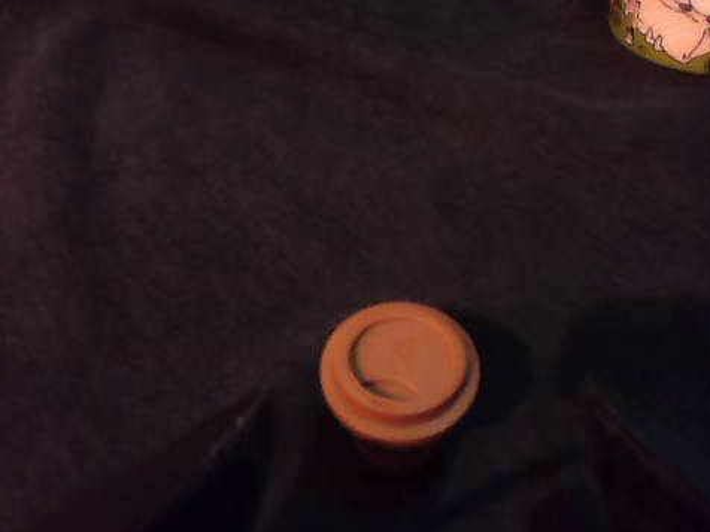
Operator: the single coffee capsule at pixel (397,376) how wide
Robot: approx. 1.1 in
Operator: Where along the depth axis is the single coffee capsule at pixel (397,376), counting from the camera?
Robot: approx. 4.7 in
